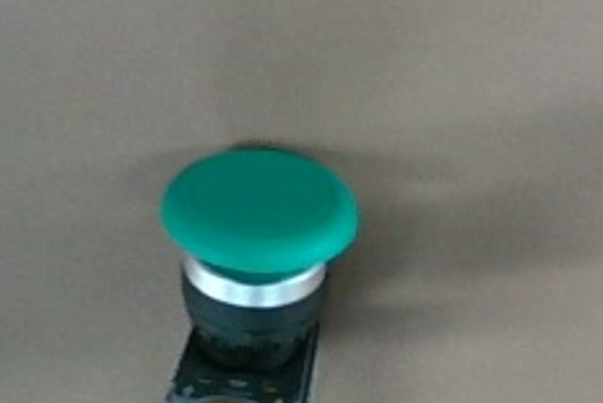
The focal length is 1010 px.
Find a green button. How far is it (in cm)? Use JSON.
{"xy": [248, 211], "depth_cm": 19.4}
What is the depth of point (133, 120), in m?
0.214
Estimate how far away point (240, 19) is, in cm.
20.2
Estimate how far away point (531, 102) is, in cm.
20.5
